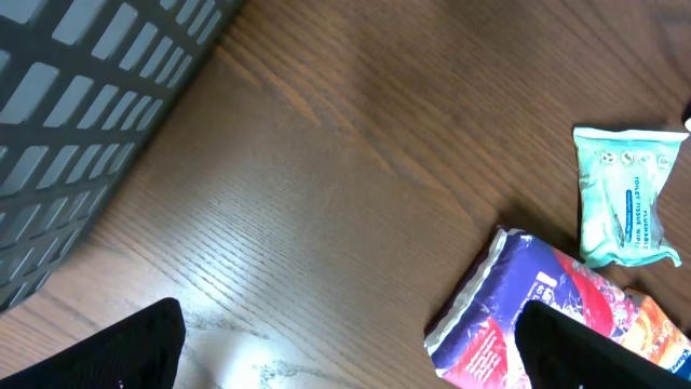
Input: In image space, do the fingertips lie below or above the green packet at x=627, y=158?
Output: The fingertips appear below the green packet at x=627, y=158 in the picture.
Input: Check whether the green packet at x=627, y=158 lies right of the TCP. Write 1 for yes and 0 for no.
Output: 1
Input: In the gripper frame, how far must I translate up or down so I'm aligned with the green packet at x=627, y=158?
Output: Go 0.028 m down.
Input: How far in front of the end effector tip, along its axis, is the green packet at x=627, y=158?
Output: 0.206 m along the approach axis.
